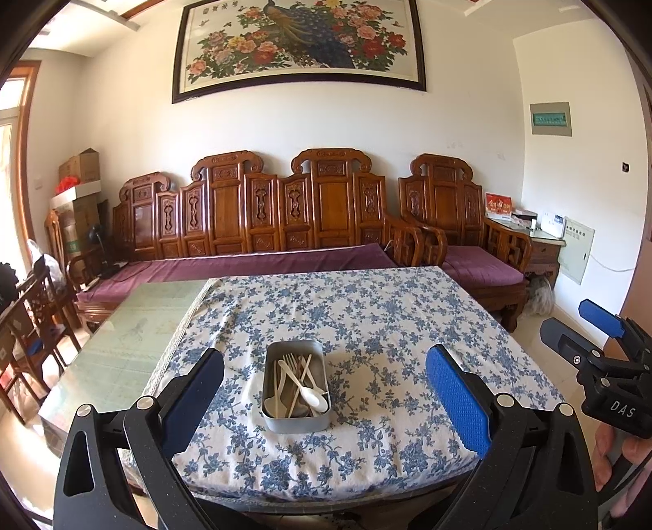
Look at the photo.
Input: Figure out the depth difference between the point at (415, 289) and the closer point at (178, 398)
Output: My estimate is 0.79 m.
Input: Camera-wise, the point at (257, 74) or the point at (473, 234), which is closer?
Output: Closer: the point at (257, 74)
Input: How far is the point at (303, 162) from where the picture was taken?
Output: Close to 1.54 m.
